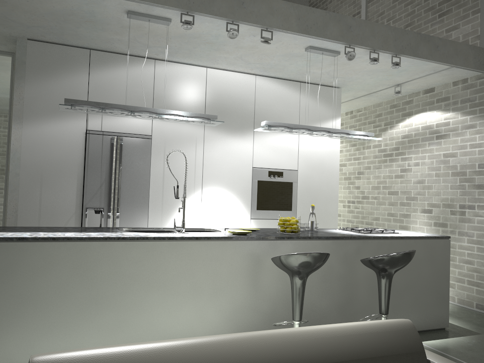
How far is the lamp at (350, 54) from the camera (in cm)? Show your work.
Edges: (350, 46), (350, 61)
True size ~ 16.2 cm
Size in the image = 61 - 46 = 15 px
Focal length ~ 420 px
Distance = focal length * true size / size in the image = 420 * 16.2 / 15 = 453.6 cm
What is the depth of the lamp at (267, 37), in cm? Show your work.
Edges: (266, 29), (266, 44)
True size ~ 14.9 cm
Size in the image = 44 - 29 = 15 px
Distance = focal length * true size / size in the image = 420 * 14.9 / 15 = 417.2 cm
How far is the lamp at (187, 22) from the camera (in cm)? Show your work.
Edges: (187, 13), (187, 30)
True size ~ 15.8 cm
Size in the image = 30 - 13 = 17 px
Distance = focal length * true size / size in the image = 420 * 15.8 / 17 = 390.4 cm
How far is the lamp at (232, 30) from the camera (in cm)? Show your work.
Edges: (232, 22), (232, 39)
True size ~ 16.4 cm
Size in the image = 39 - 22 = 17 px
Distance = focal length * true size / size in the image = 420 * 16.4 / 17 = 405.2 cm
